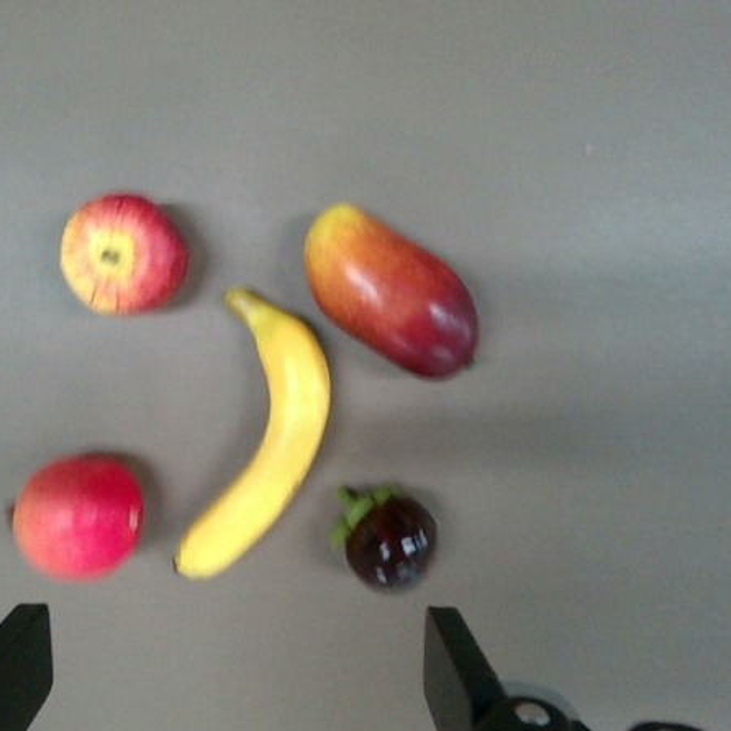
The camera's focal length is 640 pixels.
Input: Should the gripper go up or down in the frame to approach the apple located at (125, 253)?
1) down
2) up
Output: 2
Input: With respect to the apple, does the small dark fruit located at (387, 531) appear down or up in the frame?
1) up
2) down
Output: 2
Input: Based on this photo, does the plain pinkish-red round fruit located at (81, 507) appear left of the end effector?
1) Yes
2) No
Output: 1
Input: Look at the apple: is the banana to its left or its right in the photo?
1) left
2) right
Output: 2
